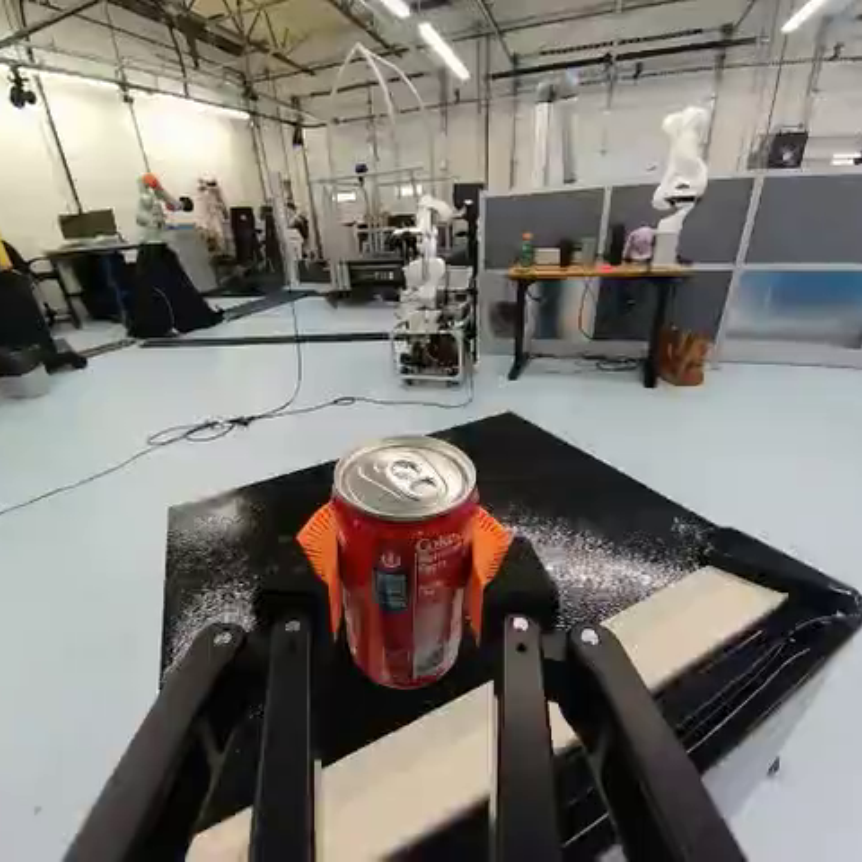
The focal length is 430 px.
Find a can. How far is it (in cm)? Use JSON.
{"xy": [403, 503], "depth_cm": 15.3}
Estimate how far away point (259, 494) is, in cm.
49.4
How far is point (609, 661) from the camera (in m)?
0.115
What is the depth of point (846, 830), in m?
0.795
